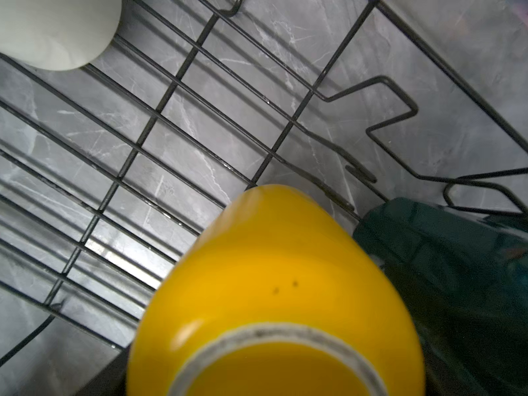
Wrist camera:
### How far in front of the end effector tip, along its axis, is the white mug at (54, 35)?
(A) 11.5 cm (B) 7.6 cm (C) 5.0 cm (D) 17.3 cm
(B)

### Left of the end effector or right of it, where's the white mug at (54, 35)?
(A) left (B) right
(A)

